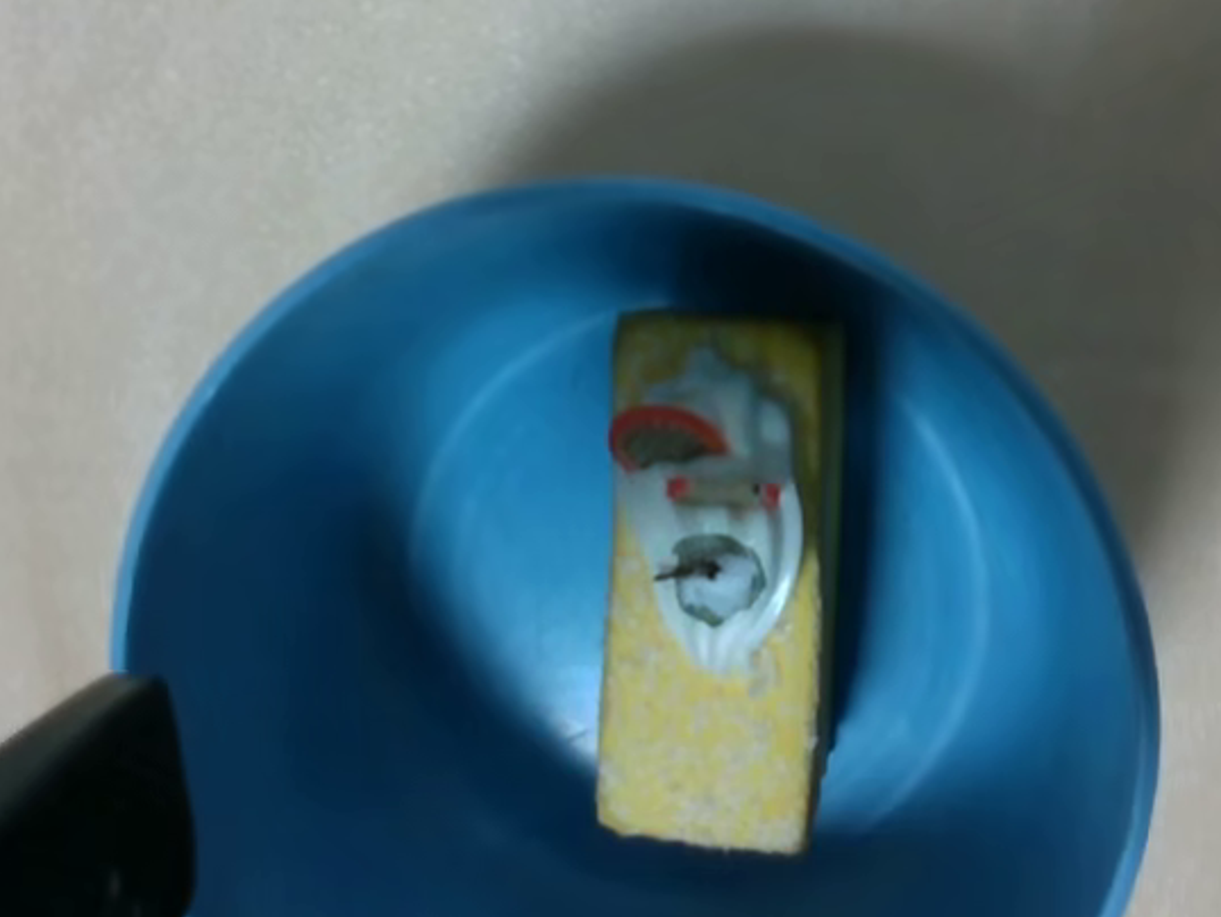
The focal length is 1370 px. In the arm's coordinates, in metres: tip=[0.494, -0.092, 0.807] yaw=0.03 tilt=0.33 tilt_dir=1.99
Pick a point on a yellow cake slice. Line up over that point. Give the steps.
Yellow cake slice: pixel (720, 586)
Where the gripper would land: (756, 651)
Error right in the image ≈ -0.004 m
Error up in the image ≈ 0.008 m
Image right, in the arm's axes = (cos(yaw), sin(yaw)) = (cos(0.03), sin(0.03)) = (1.000, 0.030)
Image up, in the arm's axes = (-sin(yaw), cos(yaw)) = (-0.030, 1.000)
Move = error right · image right + error up · image up = -0.004 · (1.000, 0.030) + 0.008 · (-0.030, 1.000) = (-0.004, 0.008) m
New position = tip + move = (0.494, -0.092) + (-0.004, 0.008) = (0.490, -0.084) m
Distance to move = √((-0.004)² + 0.008²) = 0.009 m
Lined up before the move (within 0.02 m)? 0.009 < 0.02, so yes
